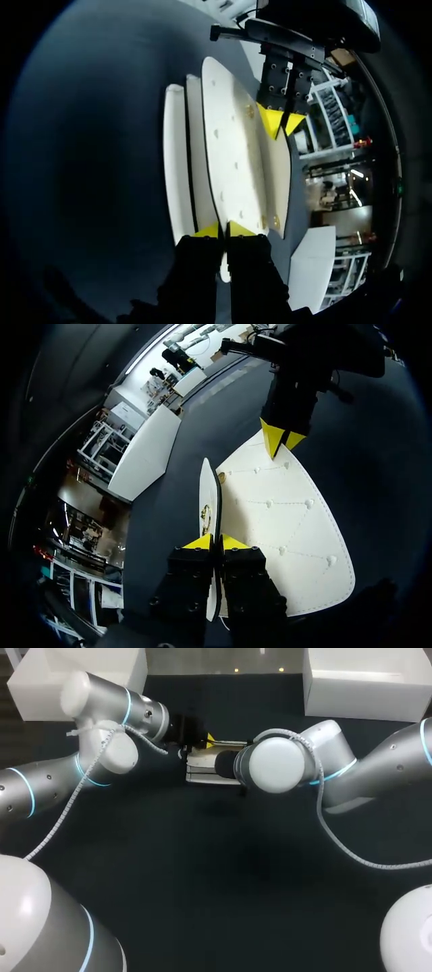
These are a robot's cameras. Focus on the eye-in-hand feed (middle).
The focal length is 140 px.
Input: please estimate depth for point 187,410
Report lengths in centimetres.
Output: 76.2 cm
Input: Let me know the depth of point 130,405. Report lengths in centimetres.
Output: 378.4 cm
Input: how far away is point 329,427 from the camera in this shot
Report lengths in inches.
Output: 6.5 in
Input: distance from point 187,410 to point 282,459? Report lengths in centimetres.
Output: 78.8 cm
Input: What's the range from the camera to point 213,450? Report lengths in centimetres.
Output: 34.6 cm
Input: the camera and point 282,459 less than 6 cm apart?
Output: no
